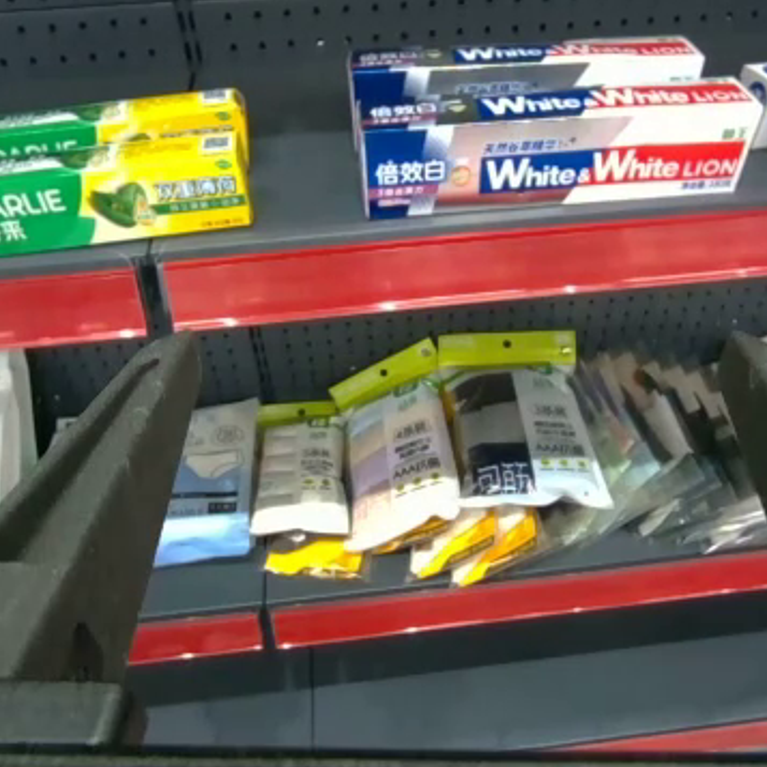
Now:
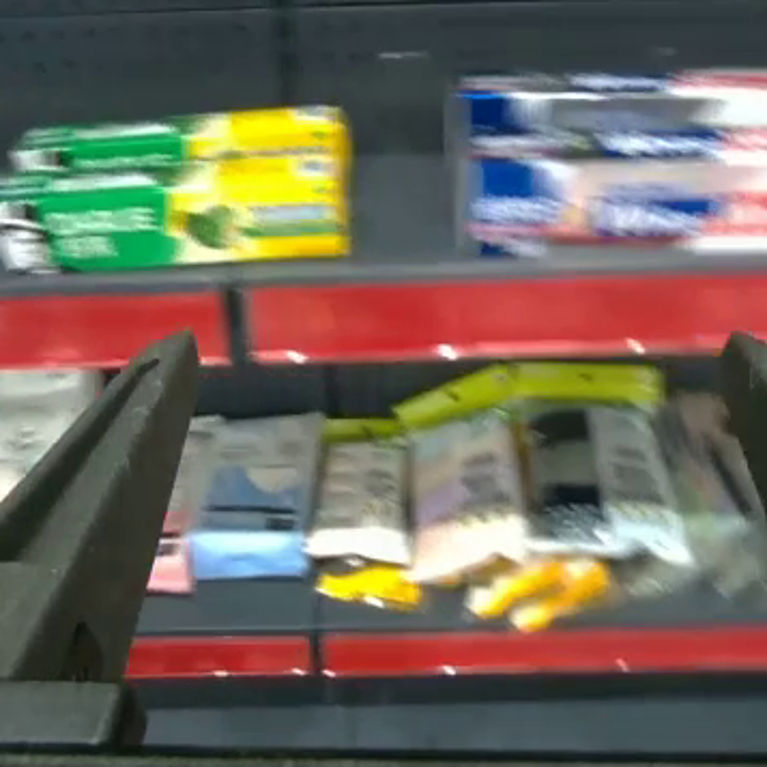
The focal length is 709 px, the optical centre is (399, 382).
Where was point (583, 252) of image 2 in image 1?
[476, 210]
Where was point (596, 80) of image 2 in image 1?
[473, 53]
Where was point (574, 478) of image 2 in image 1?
[501, 438]
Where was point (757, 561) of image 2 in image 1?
[676, 502]
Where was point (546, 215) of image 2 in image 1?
[437, 177]
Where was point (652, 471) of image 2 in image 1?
[572, 426]
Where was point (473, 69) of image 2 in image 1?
[365, 50]
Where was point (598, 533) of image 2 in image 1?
[526, 487]
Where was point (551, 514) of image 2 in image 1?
[482, 474]
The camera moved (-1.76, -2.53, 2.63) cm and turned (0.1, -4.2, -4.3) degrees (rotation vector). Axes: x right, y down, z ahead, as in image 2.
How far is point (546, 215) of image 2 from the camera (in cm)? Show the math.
Match in image 1: (437, 177)
Lens distortion: small
Corrected for the turn = (437, 177) rotated by (-0.1, 4.2, 4.3) degrees = (505, 182)
Parallax in x = 505 − 546 = -41 px
Pixels from centre = 505 − 399 = 106 px
Depth = (focal length × move right − pixels from centre × move ahead) ÷ parallax = (709 × (-1.76) − 106 × 2.63) ÷ (-41) = (-1247.84 − 278.78) ÷ (-41) = -1526.62 ÷ (-41) = 37.2 cm
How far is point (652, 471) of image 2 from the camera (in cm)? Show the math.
Match in image 1: (572, 426)
Lens distortion: small
Corrected for the turn = (572, 426) rotated by (-0.1, 4.2, 4.3) degrees = (624, 443)
Parallax in x = 624 − 652 = -28 px
Pixels from centre = 624 − 399 = 225 px
Depth = (focal length × move right − pixels from centre × move ahead) ÷ parallax = (709 × (-1.76) − 225 × 2.63) ÷ (-28) = (-1247.84 − 591.75) ÷ (-28) = -1839.59 ÷ (-28) = 65.7 cm
